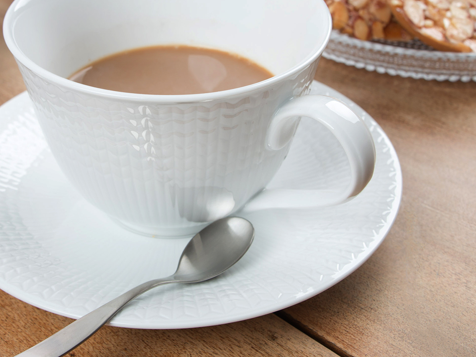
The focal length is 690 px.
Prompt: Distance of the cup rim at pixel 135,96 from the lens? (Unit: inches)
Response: 8.0 in.

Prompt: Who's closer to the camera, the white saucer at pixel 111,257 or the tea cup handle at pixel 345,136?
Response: The tea cup handle.

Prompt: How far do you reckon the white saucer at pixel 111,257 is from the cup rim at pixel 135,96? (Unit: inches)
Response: 2.7 in.

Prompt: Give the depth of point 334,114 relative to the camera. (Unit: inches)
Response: 8.3 in.

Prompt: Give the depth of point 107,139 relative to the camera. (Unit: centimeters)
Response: 21.9 cm.

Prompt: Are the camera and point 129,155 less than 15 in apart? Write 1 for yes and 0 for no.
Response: 1

